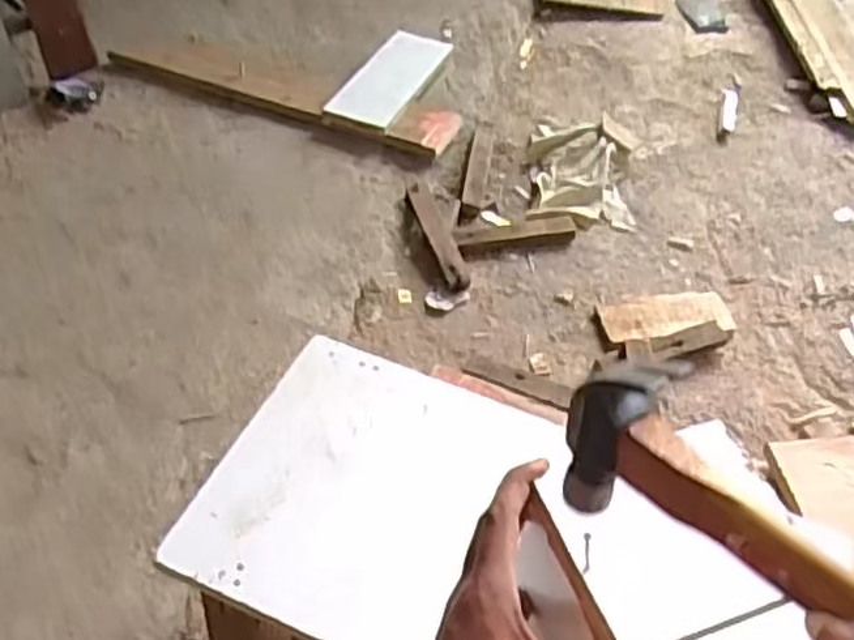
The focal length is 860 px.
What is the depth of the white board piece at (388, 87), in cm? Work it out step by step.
Edges: (323, 113), (453, 46)
True size ~ 22.5 cm
Size in pixels = sqrt((453 - 323)**2 + (113 - 46)**2) = 146 px
Distance = focal length * true size / size in pixels = 860 * 22.5 / 146 = 132.5 cm
